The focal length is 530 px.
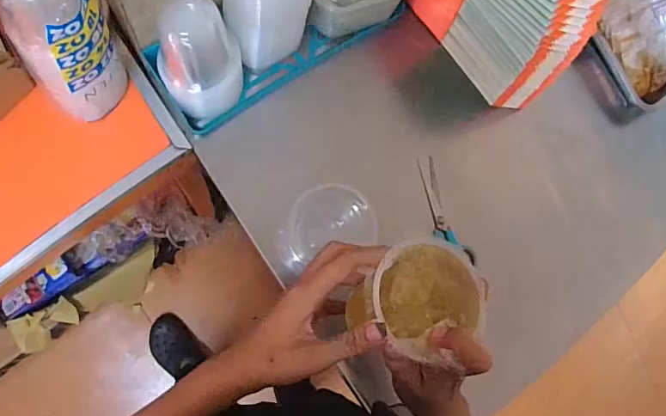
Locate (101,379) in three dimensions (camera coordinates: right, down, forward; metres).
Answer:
(-0.602, 0.446, 1.237)

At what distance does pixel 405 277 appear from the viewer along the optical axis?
1.200ft

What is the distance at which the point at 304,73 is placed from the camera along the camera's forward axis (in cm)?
67.6

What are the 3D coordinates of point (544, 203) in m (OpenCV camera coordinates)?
(0.282, -0.007, 0.667)

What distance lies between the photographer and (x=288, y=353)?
370 mm

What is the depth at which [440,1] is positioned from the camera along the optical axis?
640 mm

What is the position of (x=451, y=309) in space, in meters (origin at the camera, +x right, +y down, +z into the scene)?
(0.085, 0.072, 0.369)

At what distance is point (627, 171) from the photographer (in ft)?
2.276

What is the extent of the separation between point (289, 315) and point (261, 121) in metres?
0.340

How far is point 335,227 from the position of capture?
1.983 feet

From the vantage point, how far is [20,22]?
395mm

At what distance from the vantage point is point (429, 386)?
39.4 centimetres

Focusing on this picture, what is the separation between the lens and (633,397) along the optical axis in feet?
4.827
